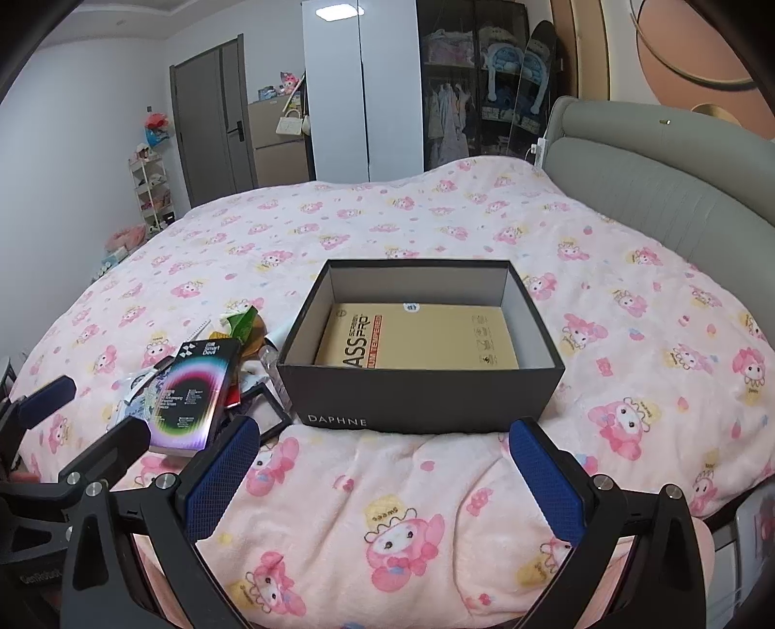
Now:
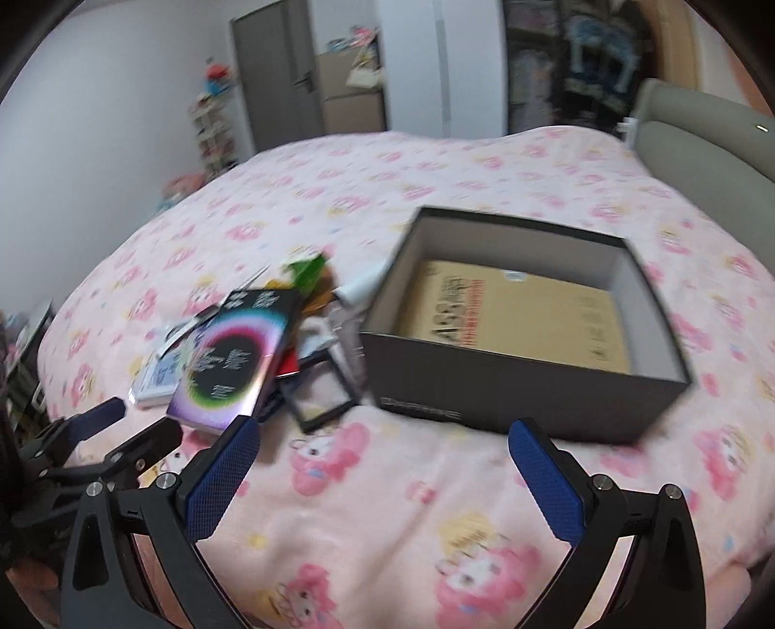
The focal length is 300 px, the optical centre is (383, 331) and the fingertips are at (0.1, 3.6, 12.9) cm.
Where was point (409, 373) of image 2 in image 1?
[319, 392]
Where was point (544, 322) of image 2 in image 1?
[437, 341]
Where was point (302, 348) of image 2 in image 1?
[243, 385]
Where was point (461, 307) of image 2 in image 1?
[366, 339]
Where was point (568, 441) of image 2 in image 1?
[466, 433]
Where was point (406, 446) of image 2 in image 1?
[329, 450]
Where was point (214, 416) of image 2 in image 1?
[182, 440]
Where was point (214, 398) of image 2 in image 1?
[180, 427]
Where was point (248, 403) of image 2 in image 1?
[206, 429]
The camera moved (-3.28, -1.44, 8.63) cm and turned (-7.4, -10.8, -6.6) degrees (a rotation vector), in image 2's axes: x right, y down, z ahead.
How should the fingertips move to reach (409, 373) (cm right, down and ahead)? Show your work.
Same point in image 1: (319, 392)
Lens distortion: too large to triangulate
Depth by eye ~ 23.6 cm
Right of the camera = (x - centre x) * depth / focal length = (409 - 383) * 23.6 / 300 = 2.0 cm
Down from the camera = (y - centre y) * depth / focal length = (373 - 331) * 23.6 / 300 = 3.3 cm
From the fingertips = (right, down, depth) - fingertips = (2.0, 3.3, 23.6) - (0.1, 3.6, 12.9) = (1.9, -0.3, 10.7) cm
Between the fingers? no
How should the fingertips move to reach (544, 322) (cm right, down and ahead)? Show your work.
Same point in image 1: (437, 341)
Lens distortion: too large to triangulate
Depth by eye ~ 31.6 cm
Right of the camera ~ 19.0 cm
Down from the camera ~ -1.1 cm
From the fingertips = (right, down, depth) - fingertips = (19.0, -1.1, 31.6) - (0.1, 3.6, 12.9) = (18.9, -4.7, 18.7) cm
Between the fingers? no
